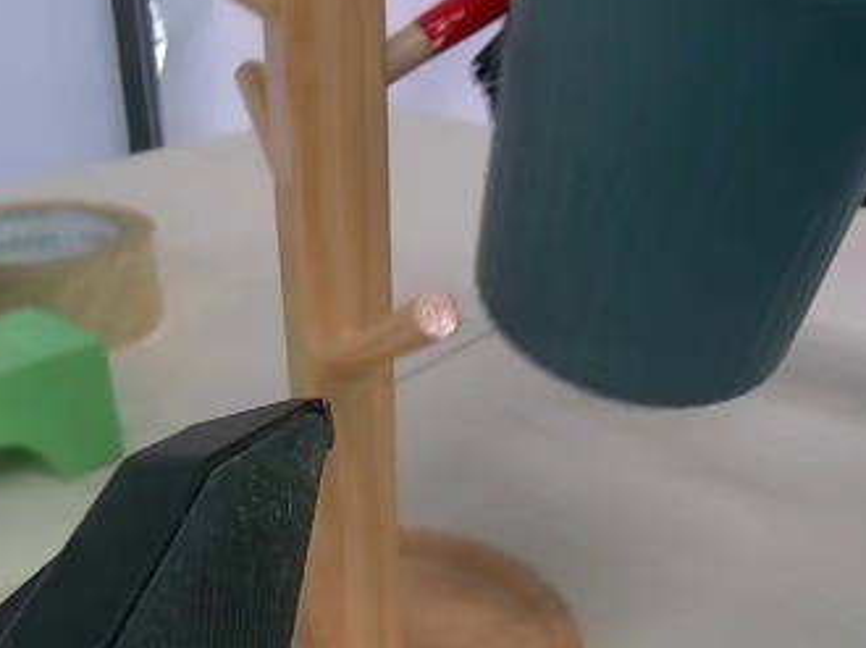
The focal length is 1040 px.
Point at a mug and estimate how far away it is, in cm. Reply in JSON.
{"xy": [736, 3], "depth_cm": 17.2}
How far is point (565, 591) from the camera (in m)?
0.326
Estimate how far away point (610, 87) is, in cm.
18.8
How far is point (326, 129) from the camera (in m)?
0.208
